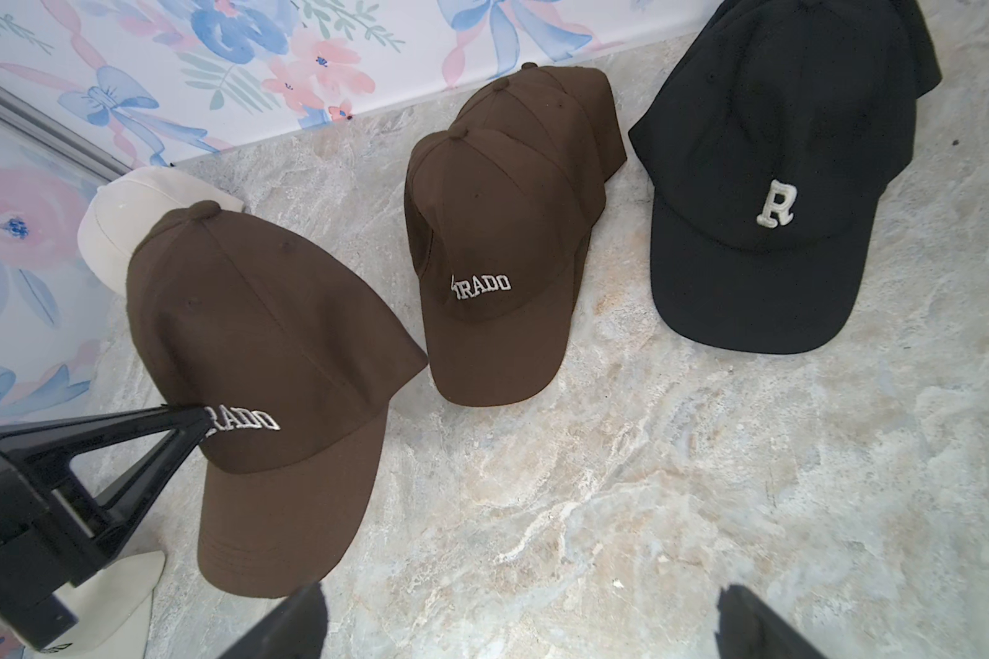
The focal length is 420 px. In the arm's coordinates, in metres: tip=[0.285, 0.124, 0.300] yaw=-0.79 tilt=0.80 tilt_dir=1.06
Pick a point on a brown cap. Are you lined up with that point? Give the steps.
Brown cap: pixel (267, 339)
Where the gripper would land, going straight down: (619, 534)
Error right in the picture ≈ -0.167 m
Error up in the picture ≈ 0.100 m
Picture right, in the arm's axes = (cos(yaw), sin(yaw)) = (cos(-0.79), sin(-0.79)) = (0.704, -0.710)
Picture up, in the arm's axes = (-sin(yaw), cos(yaw)) = (0.710, 0.704)
Move = error right × picture right + error up × picture up = -0.167 × (0.704, -0.710) + 0.100 × (0.710, 0.704) = (-0.047, 0.189) m
Target = tip + move = (0.285, 0.124) + (-0.047, 0.189) = (0.238, 0.313) m
Length of the move = √((-0.047)² + 0.189²) = 0.195 m
Lined up (within 0.02 m)? 0.195 ≥ 0.02, so no
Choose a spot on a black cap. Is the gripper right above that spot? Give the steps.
Black cap: pixel (771, 137)
Where the gripper would land, going straight down: (619, 534)
Error right in the picture ≈ 0.131 m
Error up in the picture ≈ 0.264 m
Picture right, in the arm's axes = (cos(yaw), sin(yaw)) = (cos(-0.79), sin(-0.79)) = (0.704, -0.710)
Picture up, in the arm's axes = (-sin(yaw), cos(yaw)) = (0.710, 0.704)
Move = error right × picture right + error up × picture up = 0.131 × (0.704, -0.710) + 0.264 × (0.710, 0.704) = (0.280, 0.093) m
Target = tip + move = (0.285, 0.124) + (0.280, 0.093) = (0.565, 0.217) m
Length of the move = √(0.280² + 0.093²) = 0.295 m
Lined up (within 0.02 m)? 0.295 ≥ 0.02, so no
